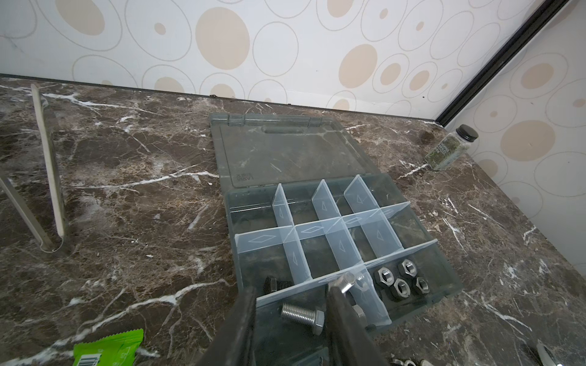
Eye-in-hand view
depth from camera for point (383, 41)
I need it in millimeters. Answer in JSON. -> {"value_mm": 506}
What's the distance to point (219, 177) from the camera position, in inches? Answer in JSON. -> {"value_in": 13.1}
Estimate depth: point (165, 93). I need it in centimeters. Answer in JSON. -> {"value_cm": 42.5}
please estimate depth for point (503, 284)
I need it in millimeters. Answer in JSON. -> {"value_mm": 370}
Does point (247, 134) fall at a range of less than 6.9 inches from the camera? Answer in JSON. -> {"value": false}
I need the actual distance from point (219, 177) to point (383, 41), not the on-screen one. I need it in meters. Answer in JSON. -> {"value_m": 0.498}
